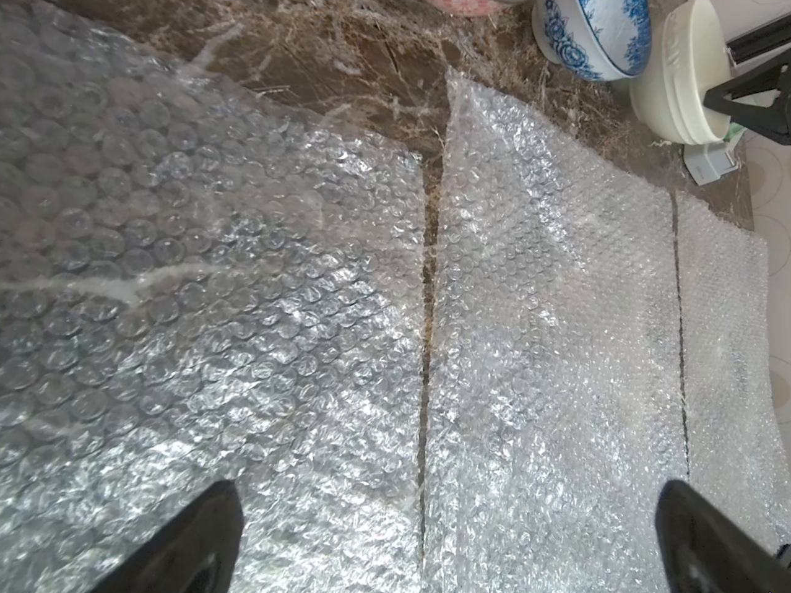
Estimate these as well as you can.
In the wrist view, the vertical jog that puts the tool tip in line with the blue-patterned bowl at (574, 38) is 3.6 in up.
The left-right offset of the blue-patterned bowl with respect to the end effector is 3.5 in right.
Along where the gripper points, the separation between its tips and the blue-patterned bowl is 10.1 in.
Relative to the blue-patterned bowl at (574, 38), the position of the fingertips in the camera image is lower.
